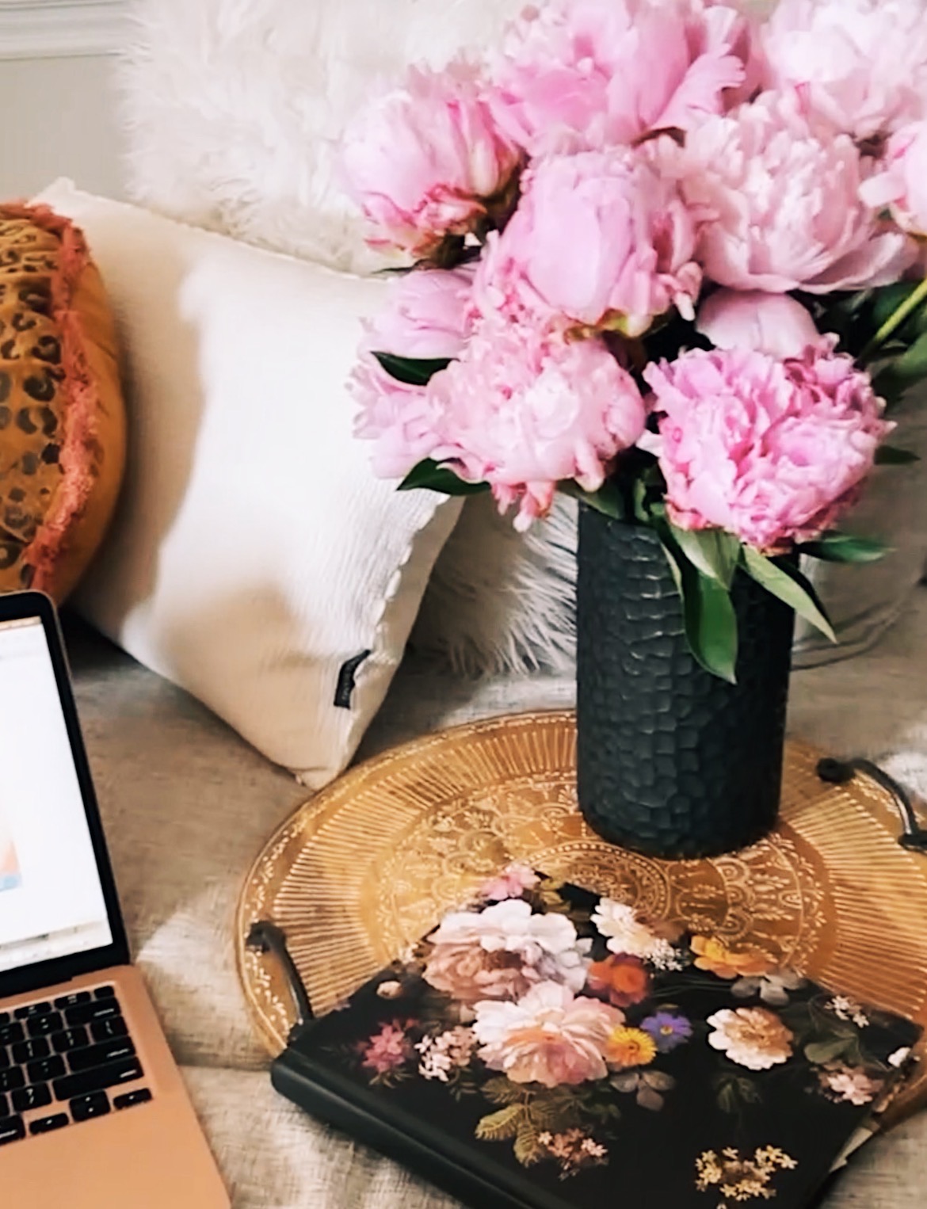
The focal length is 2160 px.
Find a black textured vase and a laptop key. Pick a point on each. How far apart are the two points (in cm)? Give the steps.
Black textured vase: at (671, 705), depth: about 110.0 cm
Laptop key: at (97, 1078), depth: about 101.2 cm
Gap in the image plane: about 32.6 cm
Depth gap = 110.0 - 101.2 = 8.8 cm
Straight-line distance = sqrt(gap in the image plane^2 + depth gap^2) = sqrt(32.6^2 + 8.8^2) = 33.8 cm
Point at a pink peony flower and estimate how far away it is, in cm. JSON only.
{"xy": [782, 204], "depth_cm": 93.1}
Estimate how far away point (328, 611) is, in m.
1.232
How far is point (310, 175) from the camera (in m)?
1.390
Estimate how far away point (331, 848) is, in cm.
116.9
